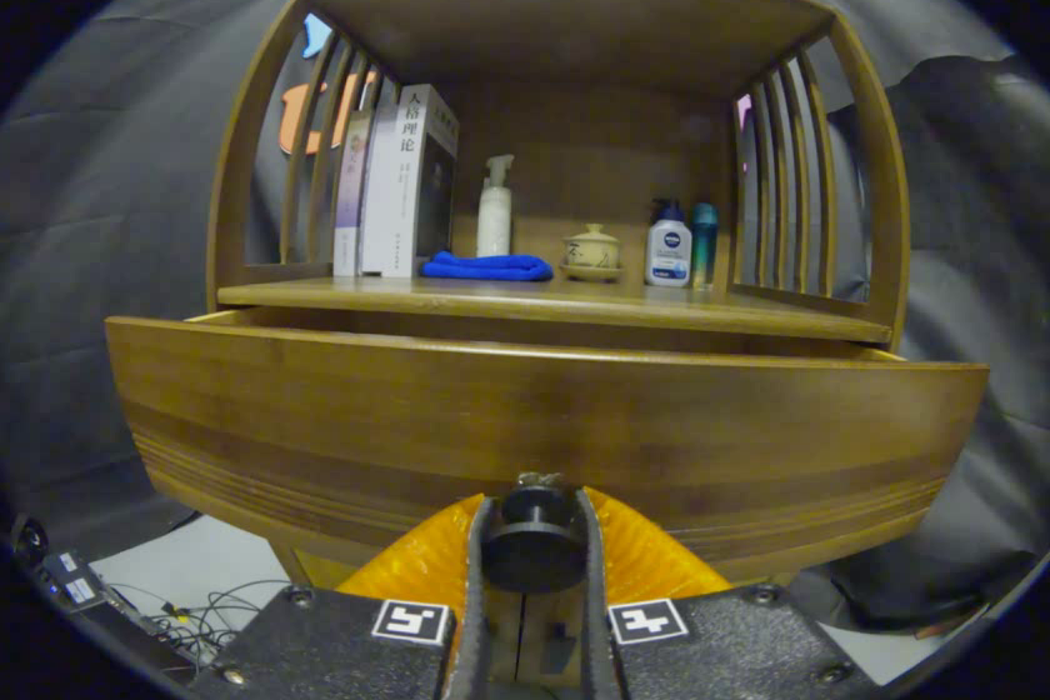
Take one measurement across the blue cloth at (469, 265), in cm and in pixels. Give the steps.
Actual size ≈ 14.0 cm
Endpoints: (424, 263), (551, 269)
Size in the image = √((551 - 424)² + (269 - 263)²) = 127 px
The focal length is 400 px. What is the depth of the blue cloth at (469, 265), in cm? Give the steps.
Depth = focal length · actual size / size in the image = 400 · 14.0 / 127 = 44.1 cm
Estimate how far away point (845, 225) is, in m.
0.680
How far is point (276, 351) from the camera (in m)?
0.129
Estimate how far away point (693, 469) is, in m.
0.138
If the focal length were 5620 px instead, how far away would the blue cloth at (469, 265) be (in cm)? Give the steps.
Depth = focal length · actual size / size in the image = 5620 · 14.0 / 127 = 619.5 cm
